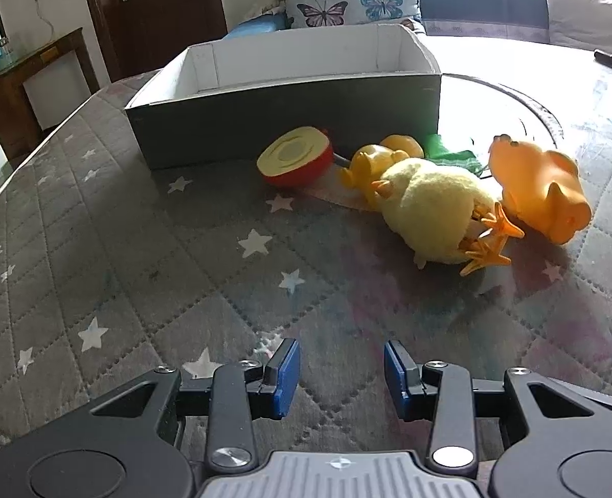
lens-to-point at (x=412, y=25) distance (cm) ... 140.8
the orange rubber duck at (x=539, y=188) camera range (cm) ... 20.0
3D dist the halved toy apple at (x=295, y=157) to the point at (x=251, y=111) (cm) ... 6.5
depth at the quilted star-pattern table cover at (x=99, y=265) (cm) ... 26.6
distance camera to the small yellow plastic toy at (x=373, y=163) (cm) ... 23.5
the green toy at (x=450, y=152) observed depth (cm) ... 25.5
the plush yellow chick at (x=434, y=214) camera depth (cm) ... 18.6
